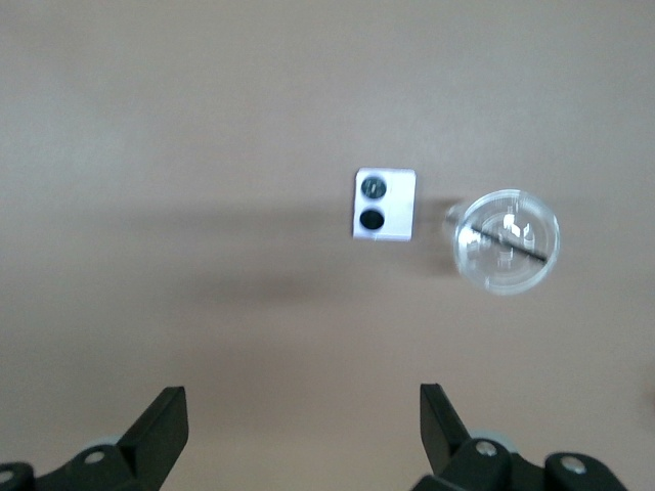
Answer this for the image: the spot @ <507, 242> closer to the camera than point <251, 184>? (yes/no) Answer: Yes
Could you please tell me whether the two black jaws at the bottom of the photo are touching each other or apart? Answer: The two black jaws are apart, with a wide gap between them.
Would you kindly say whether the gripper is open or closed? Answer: The gripper is open.
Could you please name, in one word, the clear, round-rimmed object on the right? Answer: Glass
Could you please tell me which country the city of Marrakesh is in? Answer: Marrakesh is in Morocco.
